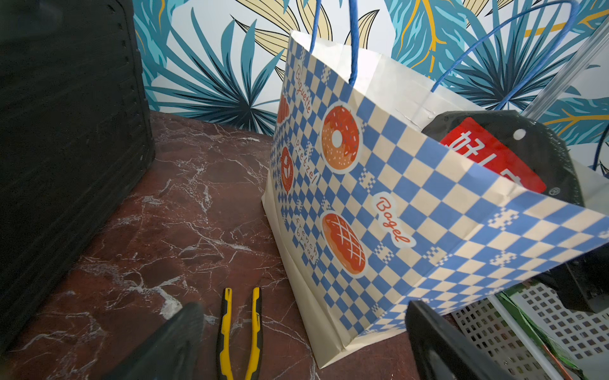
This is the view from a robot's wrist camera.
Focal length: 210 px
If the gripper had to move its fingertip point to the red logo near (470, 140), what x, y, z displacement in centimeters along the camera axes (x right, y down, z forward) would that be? (16.8, -9.6, 12.0)
